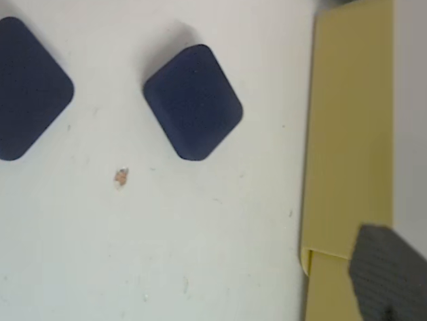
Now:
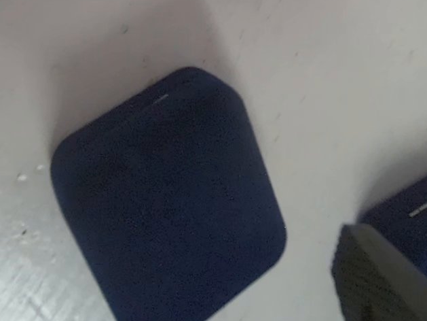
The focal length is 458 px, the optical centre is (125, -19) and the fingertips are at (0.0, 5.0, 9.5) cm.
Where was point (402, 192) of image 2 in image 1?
[164, 66]
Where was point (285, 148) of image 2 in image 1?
[78, 56]
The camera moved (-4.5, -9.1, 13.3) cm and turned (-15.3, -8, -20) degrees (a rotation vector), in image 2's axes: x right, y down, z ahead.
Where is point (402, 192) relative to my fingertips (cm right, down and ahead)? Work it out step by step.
Match in image 1: (164, 66)
Lens distortion: small
Without the rotation = (164, 66) rotated by (15.3, 8, 20) degrees = (217, -35)
Disparity in y = -35 - 192 = -227 px
Pixels from centre = -35 - (-19) = -16 px
Depth = (focal length × move down - pixels from centre × move ahead) / disparity = (458 × (-9.1) - (-16) × 13.3) / (-227) = (-4167.8 - (-212.8)) / (-227) = -3955 / (-227) = 17.4 cm
Right of the camera ≈ 10.4 cm
Down from the camera ≈ 7.4 cm
From the fingertips = (right, down, depth) - fingertips = (10.4, 7.4, 17.4) - (0.0, 5.0, 9.5) = (10.4, 2.4, 7.9) cm
Would the fingertips close on that exact spot? no
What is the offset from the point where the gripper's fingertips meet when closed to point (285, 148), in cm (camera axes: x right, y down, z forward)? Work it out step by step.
Match in image 1: (78, 56)
Lens distortion: small
Without the rotation = (78, 56) rotated by (15.3, 8, 20) degrees = (140, -74)
Disparity in y = -74 - 148 = -222 px
Pixels from centre = -74 - (-19) = -55 px
Depth = (focal length × move down - pixels from centre × move ahead) / disparity = (458 × (-9.1) - (-55) × 13.3) / (-222) = (-4167.8 - (-731.5)) / (-222) = -3436.3 / (-222) = 15.5 cm
Right of the camera ≈ 5.4 cm
Down from the camera ≈ 5.2 cm
From the fingertips = (right, down, depth) - fingertips = (5.4, 5.2, 15.5) - (0.0, 5.0, 9.5) = (5.4, 0.2, 6.0) cm
Would the fingertips close on that exact spot? no
